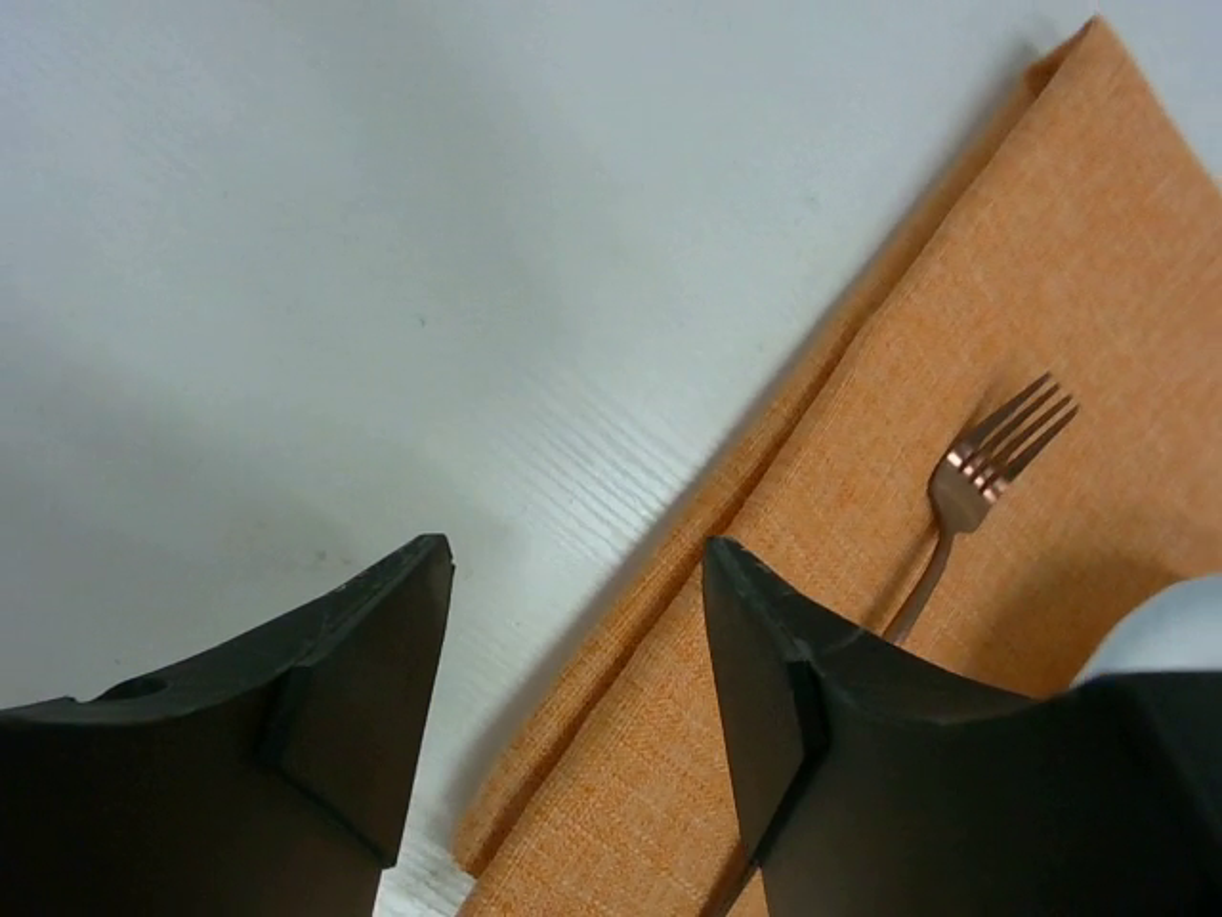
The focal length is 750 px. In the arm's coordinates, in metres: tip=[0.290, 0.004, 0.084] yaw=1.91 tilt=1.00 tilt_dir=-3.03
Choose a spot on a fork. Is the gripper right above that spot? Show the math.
Fork: at (1003, 444)
Spot straight below the gripper: (515, 542)
Gap right in the picture: about 0.168 m
Gap up in the picture: about 0.031 m
Picture right, in the arm's axes = (cos(yaw), sin(yaw)) = (cos(1.91), sin(1.91)) = (-0.333, 0.943)
Picture up, in the arm's axes = (-sin(yaw), cos(yaw)) = (-0.943, -0.333)
Move = gap right * picture right + gap up * picture up = 0.168 * (-0.333, 0.943) + 0.031 * (-0.943, -0.333) = (-0.085, 0.148) m
New position = tip + move = (0.290, 0.004) + (-0.085, 0.148) = (0.205, 0.152) m
Distance to move = sqrt((-0.085)^2 + 0.148^2) = 0.171 m
Lined up (within 0.02 m)? 0.171 >= 0.02, so no
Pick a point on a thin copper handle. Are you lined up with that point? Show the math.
Thin copper handle: at (919, 591)
Spot straight below the gripper: (515, 542)
Gap right in the picture: about 0.132 m
Gap up in the picture: about -0.018 m
Picture right, in the arm's axes = (cos(yaw), sin(yaw)) = (cos(1.91), sin(1.91)) = (-0.333, 0.943)
Picture up, in the arm's axes = (-sin(yaw), cos(yaw)) = (-0.943, -0.333)
Move = gap right * picture right + gap up * picture up = 0.132 * (-0.333, 0.943) + (-0.018) * (-0.943, -0.333) = (-0.027, 0.130) m
New position = tip + move = (0.290, 0.004) + (-0.027, 0.130) = (0.263, 0.134) m
Distance to move = sqrt((-0.027)^2 + 0.130^2) = 0.133 m
Lined up (within 0.02 m)? 0.133 >= 0.02, so no
